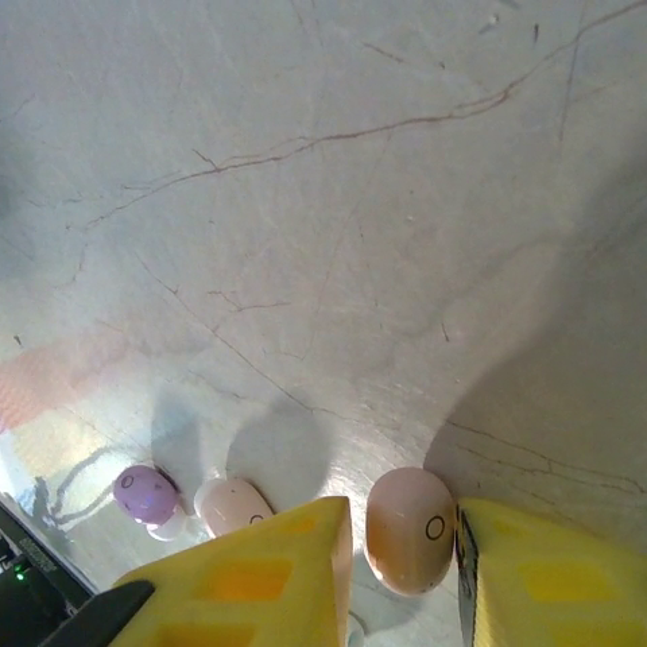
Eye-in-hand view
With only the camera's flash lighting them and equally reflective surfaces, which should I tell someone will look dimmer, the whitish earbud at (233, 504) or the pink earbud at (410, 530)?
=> The whitish earbud.
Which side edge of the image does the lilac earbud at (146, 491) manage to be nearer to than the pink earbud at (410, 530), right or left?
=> Left.
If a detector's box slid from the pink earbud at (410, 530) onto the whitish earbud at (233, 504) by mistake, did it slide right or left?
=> Left.
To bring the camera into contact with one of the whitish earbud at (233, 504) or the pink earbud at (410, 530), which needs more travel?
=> The whitish earbud.
